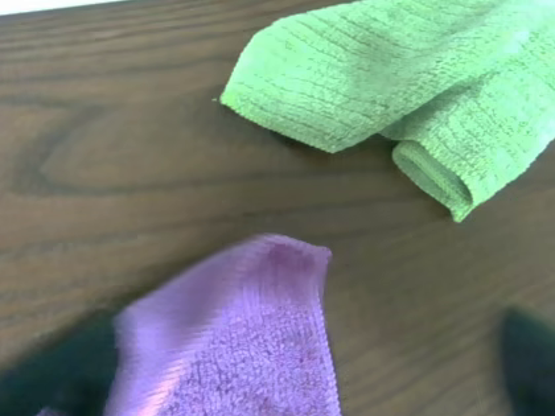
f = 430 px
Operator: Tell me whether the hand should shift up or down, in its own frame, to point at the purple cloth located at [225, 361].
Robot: Move the gripper down.
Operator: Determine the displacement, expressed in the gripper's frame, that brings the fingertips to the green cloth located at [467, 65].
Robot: Go 79 mm to the right, 37 mm up and 141 mm forward.
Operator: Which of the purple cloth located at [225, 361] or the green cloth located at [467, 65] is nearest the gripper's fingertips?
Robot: The purple cloth is the closer one.
